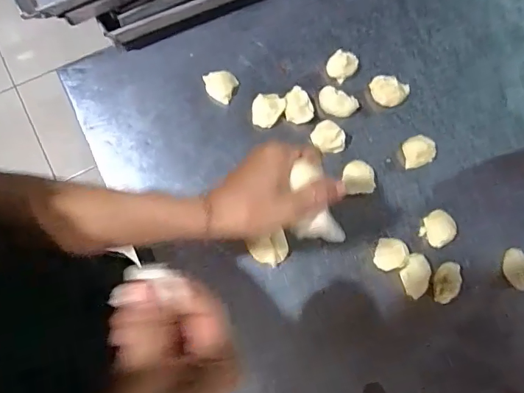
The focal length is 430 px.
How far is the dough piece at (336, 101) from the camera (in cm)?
59.9
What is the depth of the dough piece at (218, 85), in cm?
59.4
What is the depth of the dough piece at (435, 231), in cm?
56.8
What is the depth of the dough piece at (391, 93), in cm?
61.0
